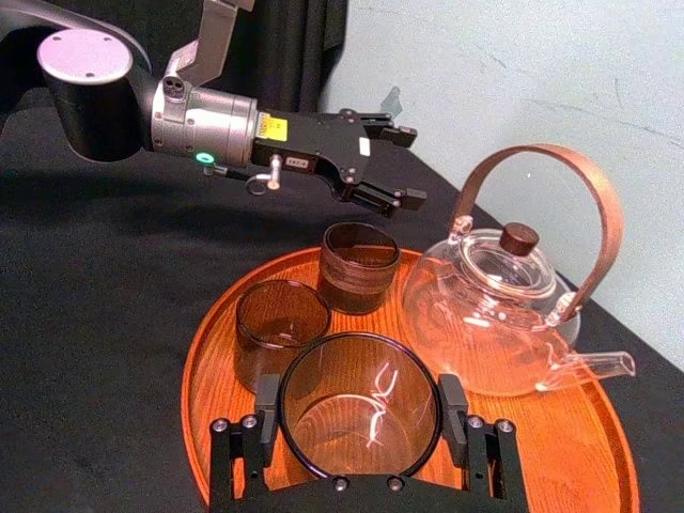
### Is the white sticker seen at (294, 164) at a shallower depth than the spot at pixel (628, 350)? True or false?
True

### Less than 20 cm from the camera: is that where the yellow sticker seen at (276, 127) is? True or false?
False

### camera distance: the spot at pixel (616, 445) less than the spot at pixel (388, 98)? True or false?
True

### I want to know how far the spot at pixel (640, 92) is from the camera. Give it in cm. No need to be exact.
42

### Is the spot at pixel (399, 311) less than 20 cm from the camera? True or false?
False

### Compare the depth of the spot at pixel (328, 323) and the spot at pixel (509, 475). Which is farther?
spot at pixel (328, 323)

